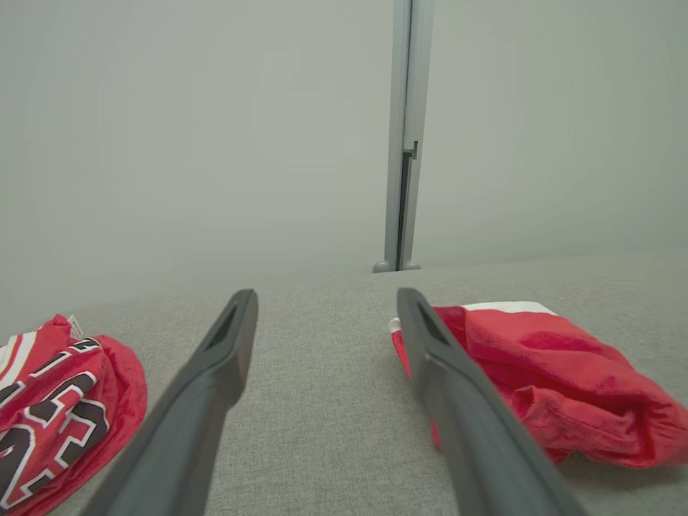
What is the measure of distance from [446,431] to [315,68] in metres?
0.692

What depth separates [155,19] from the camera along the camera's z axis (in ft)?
1.909

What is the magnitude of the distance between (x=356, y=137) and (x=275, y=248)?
0.287m

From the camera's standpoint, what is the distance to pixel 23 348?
0.232 m

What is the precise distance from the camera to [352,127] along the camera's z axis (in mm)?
696

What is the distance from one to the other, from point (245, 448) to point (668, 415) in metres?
0.255

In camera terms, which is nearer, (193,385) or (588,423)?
(193,385)

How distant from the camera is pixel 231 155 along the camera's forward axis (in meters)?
0.686

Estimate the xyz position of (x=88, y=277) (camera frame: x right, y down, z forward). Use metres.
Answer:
(-0.558, 0.043, 0.741)

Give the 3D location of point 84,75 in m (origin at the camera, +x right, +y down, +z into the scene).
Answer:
(-0.451, -0.318, 0.596)

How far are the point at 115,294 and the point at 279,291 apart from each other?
529 mm

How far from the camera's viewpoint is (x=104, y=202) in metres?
0.685

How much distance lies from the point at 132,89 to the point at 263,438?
652 mm

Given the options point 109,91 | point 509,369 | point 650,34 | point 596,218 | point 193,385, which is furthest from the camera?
point 596,218

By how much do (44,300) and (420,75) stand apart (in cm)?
92.2

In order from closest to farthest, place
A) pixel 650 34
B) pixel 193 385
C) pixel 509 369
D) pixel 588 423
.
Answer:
pixel 193 385, pixel 588 423, pixel 509 369, pixel 650 34

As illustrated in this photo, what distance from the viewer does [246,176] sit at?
706 millimetres

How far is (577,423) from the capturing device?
7.15 inches

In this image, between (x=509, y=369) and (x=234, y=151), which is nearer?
(x=509, y=369)

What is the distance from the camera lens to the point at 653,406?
0.613 feet

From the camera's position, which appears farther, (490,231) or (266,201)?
(490,231)

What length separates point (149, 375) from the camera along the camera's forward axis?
30.3 cm

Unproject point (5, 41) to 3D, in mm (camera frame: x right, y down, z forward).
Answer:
(-567, -366, 555)
